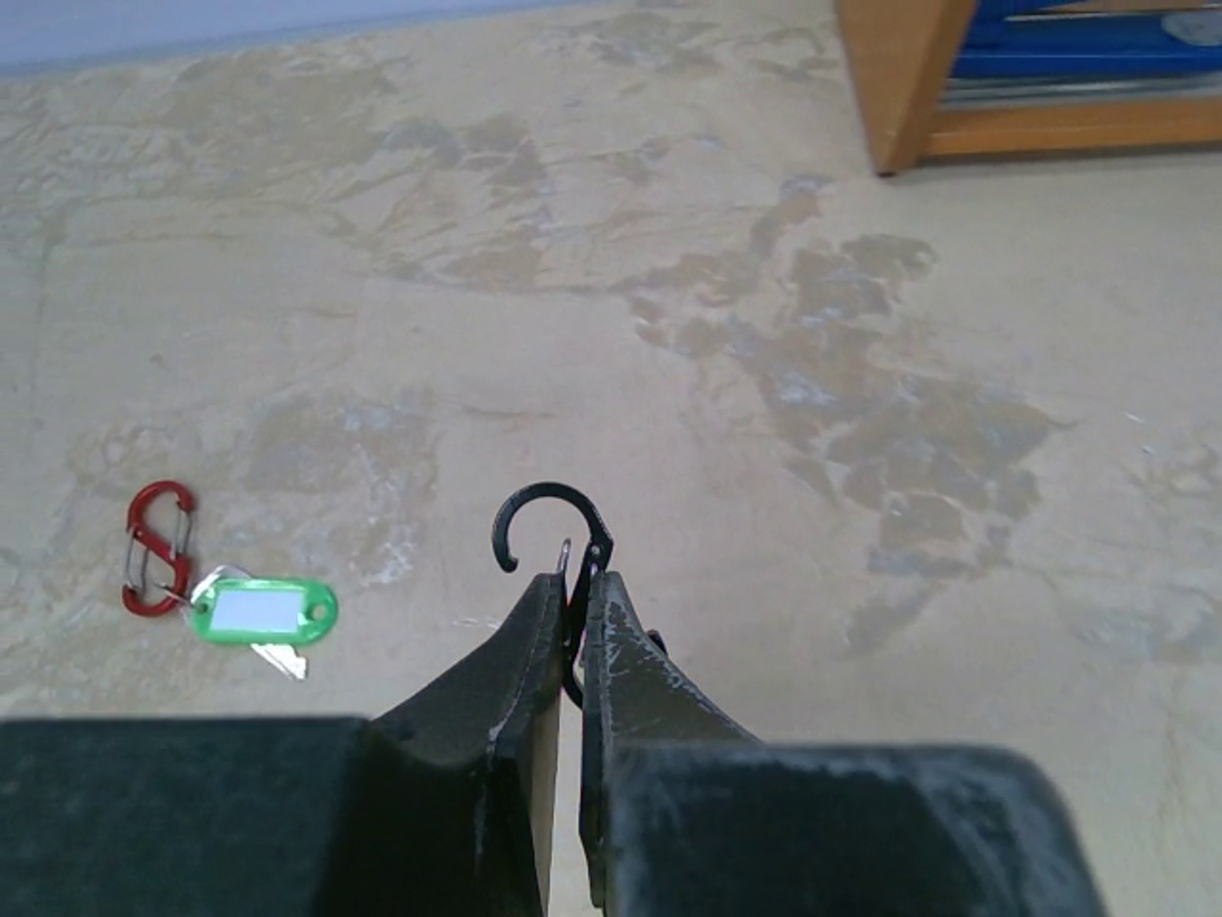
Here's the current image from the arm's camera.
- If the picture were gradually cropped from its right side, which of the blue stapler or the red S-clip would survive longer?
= the red S-clip
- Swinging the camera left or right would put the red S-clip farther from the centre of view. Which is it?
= right
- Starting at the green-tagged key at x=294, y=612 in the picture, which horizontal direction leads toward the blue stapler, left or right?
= right
